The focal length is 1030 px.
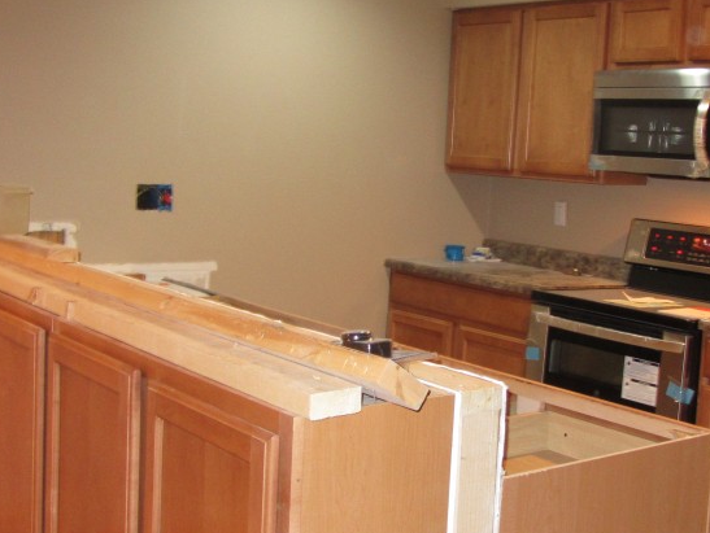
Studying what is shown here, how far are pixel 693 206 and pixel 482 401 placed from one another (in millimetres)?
3004

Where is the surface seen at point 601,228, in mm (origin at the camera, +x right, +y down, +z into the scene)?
(1131, -173, 4634)

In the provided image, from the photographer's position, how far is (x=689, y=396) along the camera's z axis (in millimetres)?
3474

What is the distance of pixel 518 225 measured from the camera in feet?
16.6

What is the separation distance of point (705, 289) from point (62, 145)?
8.31 feet

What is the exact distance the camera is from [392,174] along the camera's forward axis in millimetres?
4826

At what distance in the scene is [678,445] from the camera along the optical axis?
70.9 inches

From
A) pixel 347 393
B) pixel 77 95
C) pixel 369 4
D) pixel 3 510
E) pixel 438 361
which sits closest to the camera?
pixel 347 393

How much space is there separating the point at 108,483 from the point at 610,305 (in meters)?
2.35

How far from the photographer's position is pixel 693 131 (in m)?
3.79

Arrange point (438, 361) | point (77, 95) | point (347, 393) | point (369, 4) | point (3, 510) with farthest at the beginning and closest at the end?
point (369, 4), point (77, 95), point (3, 510), point (438, 361), point (347, 393)

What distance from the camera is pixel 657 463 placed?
1.78 metres

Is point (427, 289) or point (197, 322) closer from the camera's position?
point (197, 322)

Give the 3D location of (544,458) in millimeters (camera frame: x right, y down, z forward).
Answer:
(381, 386, 2039)

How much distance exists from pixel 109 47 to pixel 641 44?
2078 millimetres

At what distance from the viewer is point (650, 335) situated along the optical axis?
3.59 metres

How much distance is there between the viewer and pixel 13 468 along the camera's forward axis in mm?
2304

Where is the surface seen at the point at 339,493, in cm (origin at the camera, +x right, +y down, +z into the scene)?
(-2, 31, 141)

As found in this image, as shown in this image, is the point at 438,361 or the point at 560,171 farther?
the point at 560,171

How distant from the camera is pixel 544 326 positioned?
13.1 feet

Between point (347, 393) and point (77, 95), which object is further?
point (77, 95)

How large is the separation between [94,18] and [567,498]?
2.93 meters

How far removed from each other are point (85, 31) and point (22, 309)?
1936 millimetres
